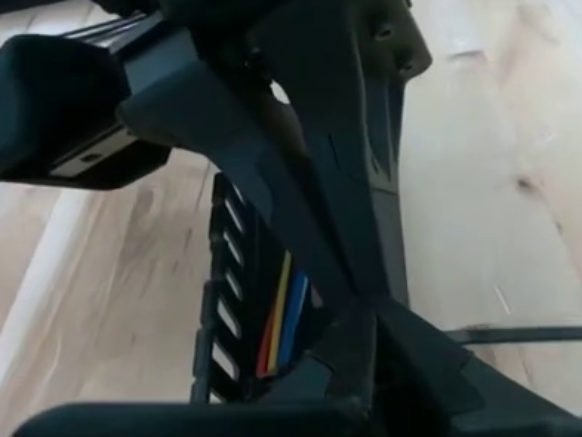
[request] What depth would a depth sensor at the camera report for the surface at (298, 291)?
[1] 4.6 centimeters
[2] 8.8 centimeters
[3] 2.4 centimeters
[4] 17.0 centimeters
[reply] 4
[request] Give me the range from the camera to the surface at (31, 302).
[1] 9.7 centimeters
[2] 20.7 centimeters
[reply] 2
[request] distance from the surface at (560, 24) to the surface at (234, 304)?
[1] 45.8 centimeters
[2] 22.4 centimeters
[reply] 2
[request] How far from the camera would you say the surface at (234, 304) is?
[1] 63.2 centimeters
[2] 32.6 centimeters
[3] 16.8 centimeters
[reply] 3
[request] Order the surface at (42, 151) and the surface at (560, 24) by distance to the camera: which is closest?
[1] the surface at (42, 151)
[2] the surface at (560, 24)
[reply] 1
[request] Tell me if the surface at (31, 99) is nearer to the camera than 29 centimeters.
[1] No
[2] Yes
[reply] 2
